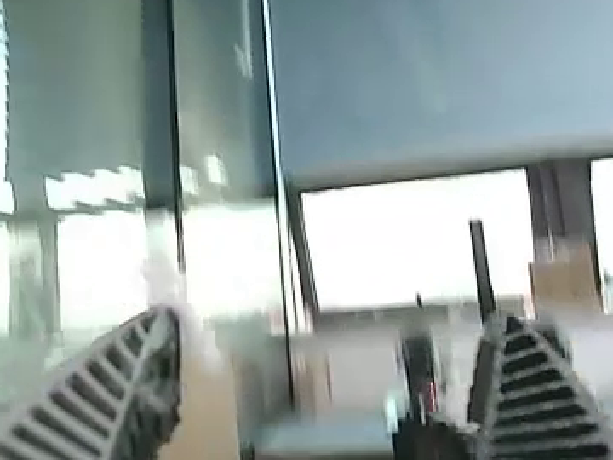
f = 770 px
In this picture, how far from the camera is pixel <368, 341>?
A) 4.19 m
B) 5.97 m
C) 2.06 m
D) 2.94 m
C

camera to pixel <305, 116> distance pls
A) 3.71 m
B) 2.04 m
B

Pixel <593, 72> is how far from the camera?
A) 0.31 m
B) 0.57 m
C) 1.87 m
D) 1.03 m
C

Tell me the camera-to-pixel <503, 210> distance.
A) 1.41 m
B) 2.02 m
B

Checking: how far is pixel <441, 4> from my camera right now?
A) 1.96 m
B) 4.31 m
A

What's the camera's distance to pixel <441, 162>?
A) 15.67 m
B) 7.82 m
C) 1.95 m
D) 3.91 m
C

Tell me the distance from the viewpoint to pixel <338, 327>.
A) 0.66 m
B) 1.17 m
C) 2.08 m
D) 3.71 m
C

